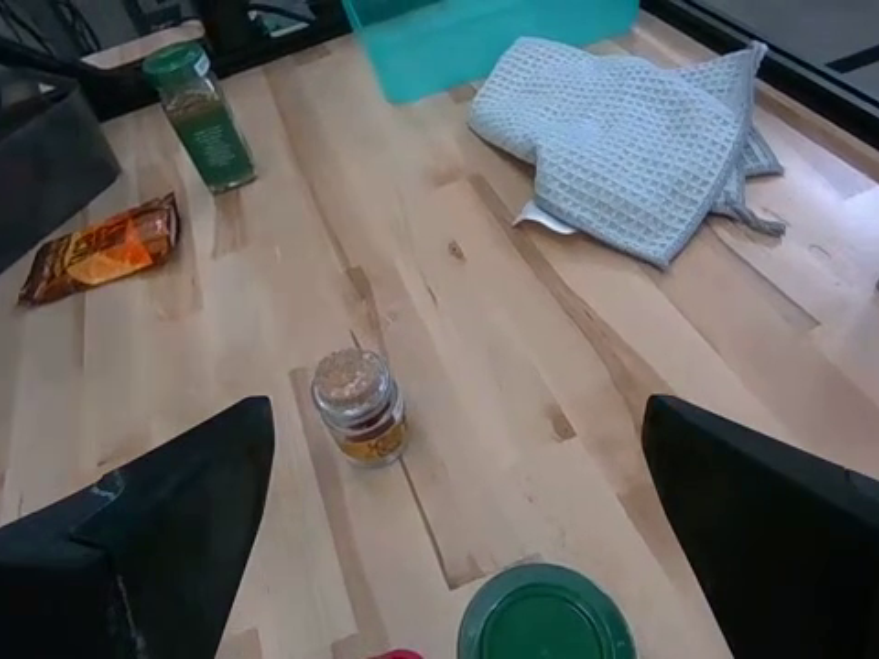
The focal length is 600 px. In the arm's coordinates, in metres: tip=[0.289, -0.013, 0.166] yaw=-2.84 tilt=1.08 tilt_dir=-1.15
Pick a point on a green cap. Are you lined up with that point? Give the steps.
Green cap: at (539, 615)
Going straight down, the gripper lands at: (513, 564)
Offset right in the picture ≈ 0.005 m
Offset up in the picture ≈ -0.014 m
Picture right, in the arm's axes = (cos(yaw), sin(yaw)) = (cos(-2.84), sin(-2.84)) = (-0.955, -0.297)
Picture up, in the arm's axes = (-sin(yaw), cos(yaw)) = (0.297, -0.955)
Move = offset right × picture right + offset up × picture up = 0.005 × (-0.955, -0.297) + (-0.014) × (0.297, -0.955) = (-0.009, 0.012) m
Goal = tip + move = (0.289, -0.013) + (-0.009, 0.012) = (0.280, -0.001) m
Length of the move = √((-0.009)² + 0.012²) = 0.015 m
Lined up (within 0.02 m)? 0.015 < 0.02, so yes
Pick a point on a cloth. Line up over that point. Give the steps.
Cloth: at (636, 136)
Going straight down, the gripper lands at: (513, 564)
Offset right in the picture ≈ 0.105 m
Offset up in the picture ≈ 0.300 m
Picture right, in the arm's axes = (cos(yaw), sin(yaw)) = (cos(-2.84), sin(-2.84)) = (-0.955, -0.297)
Picture up, in the arm's axes = (-sin(yaw), cos(yaw)) = (0.297, -0.955)
Move = offset right × picture right + offset up × picture up = 0.105 × (-0.955, -0.297) + 0.300 × (0.297, -0.955) = (-0.011, -0.318) m
Goal = tip + move = (0.289, -0.013) + (-0.011, -0.318) = (0.278, -0.331) m
Length of the move = √((-0.011)² + (-0.318)²) = 0.318 m
Already lined up (within 0.02 m)? 0.318 ≥ 0.02, so no
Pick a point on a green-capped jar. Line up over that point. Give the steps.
Green-capped jar: at (176, 70)
Going straight down, the gripper lands at: (513, 564)
Offset right in the picture ≈ -0.202 m
Offset up in the picture ≈ 0.351 m
Picture right, in the arm's axes = (cos(yaw), sin(yaw)) = (cos(-2.84), sin(-2.84)) = (-0.955, -0.297)
Picture up, in the arm's axes = (-sin(yaw), cos(yaw)) = (0.297, -0.955)
Move = offset right × picture right + offset up × picture up = -0.202 × (-0.955, -0.297) + 0.351 × (0.297, -0.955) = (0.297, -0.275) m
Goal = tip + move = (0.289, -0.013) + (0.297, -0.275) = (0.586, -0.288) m
Length of the move = √(0.297² + (-0.275)²) = 0.405 m
Already lined up (within 0.02 m)? 0.405 ≥ 0.02, so no
